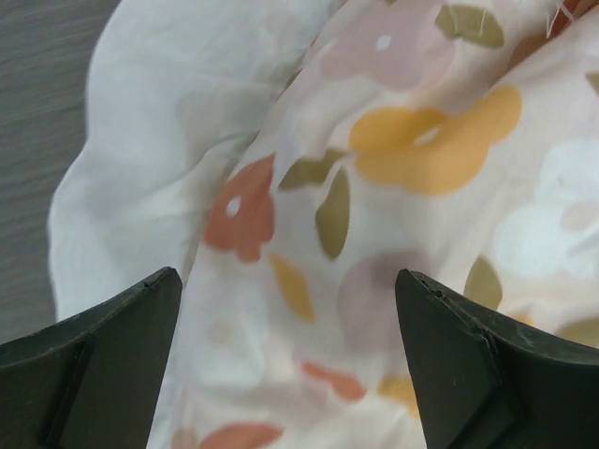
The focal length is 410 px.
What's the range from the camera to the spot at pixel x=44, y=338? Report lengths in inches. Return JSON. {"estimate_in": 3.3}
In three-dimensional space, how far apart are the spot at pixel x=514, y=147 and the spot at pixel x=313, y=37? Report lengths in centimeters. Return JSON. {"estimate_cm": 13.8}
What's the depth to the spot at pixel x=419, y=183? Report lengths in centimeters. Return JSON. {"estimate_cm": 15.0}
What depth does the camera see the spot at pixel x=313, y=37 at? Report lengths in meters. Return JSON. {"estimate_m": 0.234}
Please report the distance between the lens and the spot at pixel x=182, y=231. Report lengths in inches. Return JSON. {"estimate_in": 9.0}
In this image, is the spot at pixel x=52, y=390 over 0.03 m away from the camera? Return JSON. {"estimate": true}
